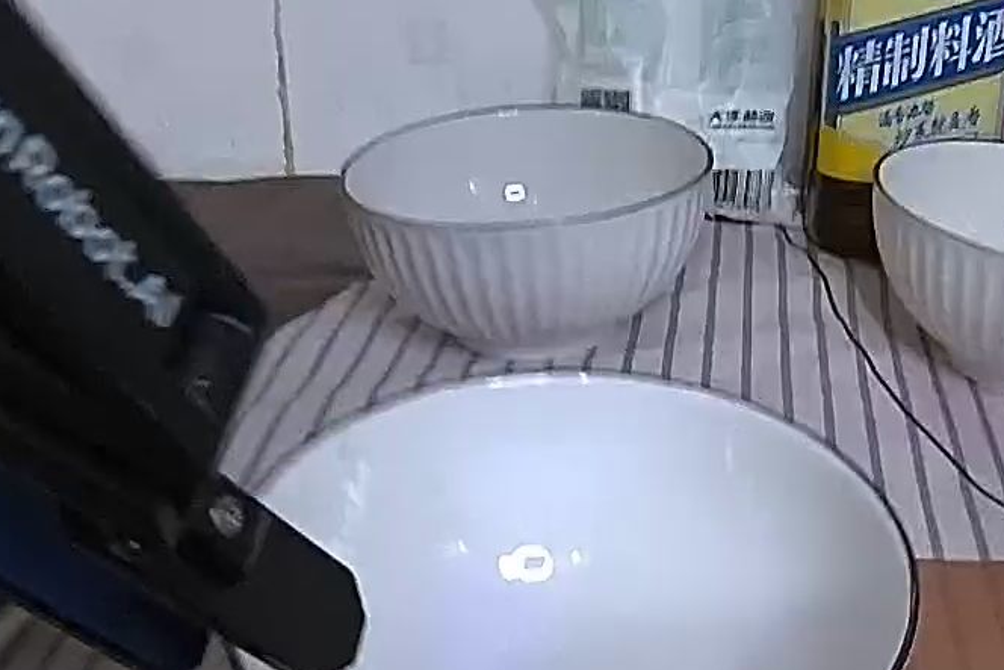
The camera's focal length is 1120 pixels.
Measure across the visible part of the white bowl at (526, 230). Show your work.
Actual size: about 10.4 cm
Opposite edges: (354, 230), (697, 230)
Size in the image = 697 - 354 = 343 px
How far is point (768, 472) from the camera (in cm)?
19.2
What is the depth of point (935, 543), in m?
0.290
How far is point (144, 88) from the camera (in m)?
0.503
